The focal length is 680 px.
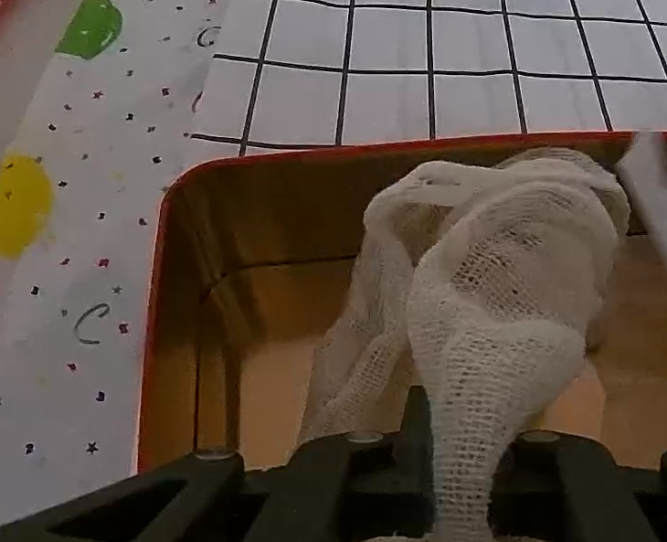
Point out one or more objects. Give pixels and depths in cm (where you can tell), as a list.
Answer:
- red-rimmed tin box [166,271]: 17.5 cm
- white gauze bandage [502,290]

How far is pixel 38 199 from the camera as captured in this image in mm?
271

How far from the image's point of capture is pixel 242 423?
8.47 inches

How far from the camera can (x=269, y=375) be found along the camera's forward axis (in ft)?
0.73

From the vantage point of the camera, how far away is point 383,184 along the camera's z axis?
19.9cm

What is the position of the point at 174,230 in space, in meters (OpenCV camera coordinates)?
(-0.044, -0.011, 0.183)

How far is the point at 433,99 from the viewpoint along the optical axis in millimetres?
288

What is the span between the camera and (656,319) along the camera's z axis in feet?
0.71

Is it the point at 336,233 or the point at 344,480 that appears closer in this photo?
the point at 344,480

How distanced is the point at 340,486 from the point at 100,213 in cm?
20.7

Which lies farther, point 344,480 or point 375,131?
point 375,131

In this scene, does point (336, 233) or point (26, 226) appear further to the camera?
point (26, 226)

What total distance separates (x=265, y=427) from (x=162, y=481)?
12.3 centimetres

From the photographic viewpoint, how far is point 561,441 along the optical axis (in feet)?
0.35

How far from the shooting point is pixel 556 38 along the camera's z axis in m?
0.31

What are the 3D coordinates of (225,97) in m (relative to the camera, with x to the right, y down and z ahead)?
(-0.048, -0.074, 0.287)

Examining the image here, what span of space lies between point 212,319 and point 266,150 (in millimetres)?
88

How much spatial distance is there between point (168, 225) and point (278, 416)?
7.3cm
